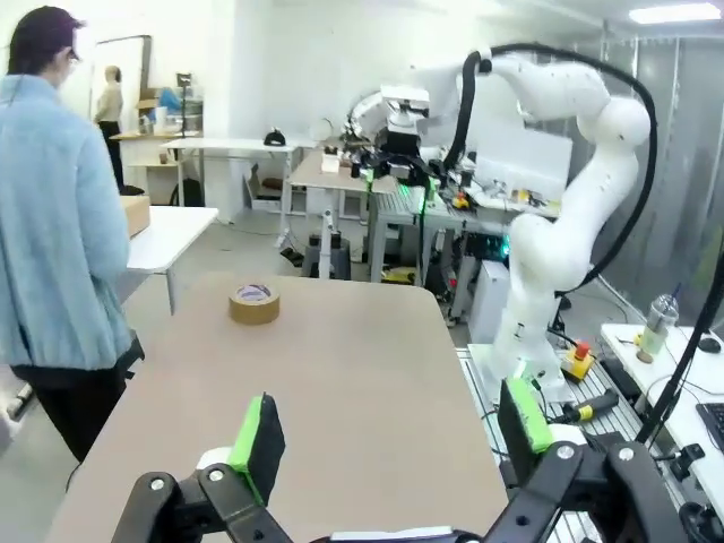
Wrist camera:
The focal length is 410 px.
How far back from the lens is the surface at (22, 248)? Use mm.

568 mm, roughly.

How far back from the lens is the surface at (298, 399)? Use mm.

642 mm, roughly.

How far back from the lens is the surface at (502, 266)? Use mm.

2347 mm, roughly.

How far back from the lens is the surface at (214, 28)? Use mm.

3173 mm, roughly.

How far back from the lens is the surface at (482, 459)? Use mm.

550 mm, roughly.

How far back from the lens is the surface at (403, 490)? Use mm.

494 mm, roughly.

